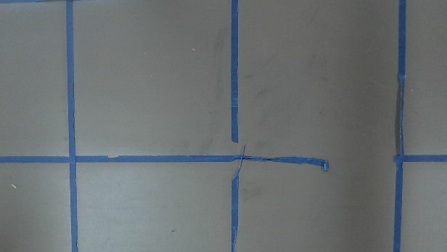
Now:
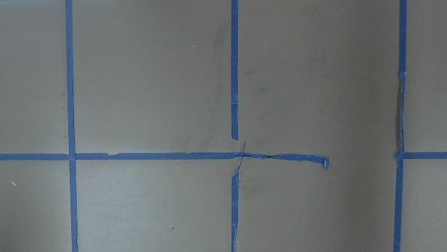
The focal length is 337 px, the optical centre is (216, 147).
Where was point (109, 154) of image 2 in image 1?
[110, 157]
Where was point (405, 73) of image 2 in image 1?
[404, 76]
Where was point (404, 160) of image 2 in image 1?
[404, 163]
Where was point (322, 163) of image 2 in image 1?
[322, 165]
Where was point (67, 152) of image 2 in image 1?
[67, 155]
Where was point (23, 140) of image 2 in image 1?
[23, 143]
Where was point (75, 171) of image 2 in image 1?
[75, 173]
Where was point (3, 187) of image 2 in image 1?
[4, 190]
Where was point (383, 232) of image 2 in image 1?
[383, 234]
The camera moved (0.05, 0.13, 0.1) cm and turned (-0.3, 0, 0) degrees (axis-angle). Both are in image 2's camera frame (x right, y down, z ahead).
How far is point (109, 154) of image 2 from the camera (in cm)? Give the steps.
Match in image 1: (110, 157)
Lens distortion: small
Corrected for the turn = (110, 157) rotated by (0.3, 0, 0) degrees = (110, 155)
Shift in x = 110 − 109 = 1 px, too small to triangulate
Depth ≈ 50.5 cm
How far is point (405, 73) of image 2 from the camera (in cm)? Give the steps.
Match in image 1: (404, 76)
Lens distortion: small
Corrected for the turn = (404, 76) rotated by (0.3, 0, 0) degrees = (404, 74)
Shift in x = 404 − 405 = -1 px, too small to triangulate
Depth ≈ 47.6 cm
